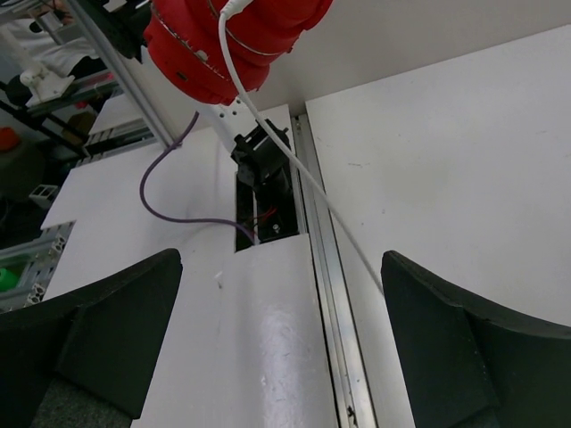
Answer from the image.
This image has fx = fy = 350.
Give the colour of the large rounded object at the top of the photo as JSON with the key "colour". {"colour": "red"}
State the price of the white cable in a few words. Can't tell from the photo.
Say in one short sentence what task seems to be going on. The gripper seems to be handling or approaching a white cable that hangs over a white surface.
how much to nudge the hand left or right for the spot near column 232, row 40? Left by 0.029 m
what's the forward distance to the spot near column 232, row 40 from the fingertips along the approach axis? About 0.115 m
